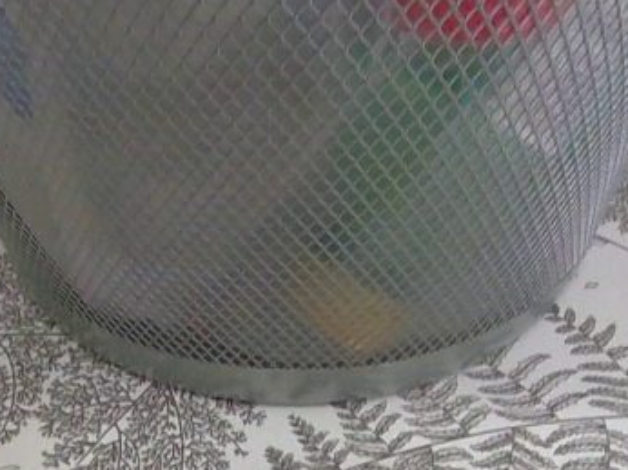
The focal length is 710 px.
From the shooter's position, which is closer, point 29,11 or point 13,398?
point 29,11

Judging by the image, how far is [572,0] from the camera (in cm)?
12.6

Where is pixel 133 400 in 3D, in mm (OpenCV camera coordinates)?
(-51, 47, 195)

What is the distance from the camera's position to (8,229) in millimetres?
184

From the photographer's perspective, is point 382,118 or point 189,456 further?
point 189,456

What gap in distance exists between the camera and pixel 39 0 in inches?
4.51

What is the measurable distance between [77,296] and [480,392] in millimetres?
115

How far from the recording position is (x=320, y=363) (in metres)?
0.182

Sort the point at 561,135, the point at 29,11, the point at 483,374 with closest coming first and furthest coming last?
the point at 29,11 → the point at 561,135 → the point at 483,374

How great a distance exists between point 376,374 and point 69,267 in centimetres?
8.5

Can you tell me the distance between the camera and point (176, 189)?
0.139 meters

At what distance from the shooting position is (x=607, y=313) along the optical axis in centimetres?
22.5

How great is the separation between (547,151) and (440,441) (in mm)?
82

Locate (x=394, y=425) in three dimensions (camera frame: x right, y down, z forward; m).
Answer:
(0.022, 0.052, 0.193)

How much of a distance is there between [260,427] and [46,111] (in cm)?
10.3

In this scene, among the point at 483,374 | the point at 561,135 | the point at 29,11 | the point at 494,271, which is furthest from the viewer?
the point at 483,374

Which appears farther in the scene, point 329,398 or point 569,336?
point 569,336

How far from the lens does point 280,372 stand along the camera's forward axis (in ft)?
0.605

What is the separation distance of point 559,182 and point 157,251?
0.090 m

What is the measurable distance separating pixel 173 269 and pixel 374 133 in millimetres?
56

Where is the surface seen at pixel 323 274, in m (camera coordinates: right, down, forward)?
(0.002, 0.009, 0.158)

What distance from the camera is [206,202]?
14.1 cm

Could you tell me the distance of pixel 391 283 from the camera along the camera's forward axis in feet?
0.540
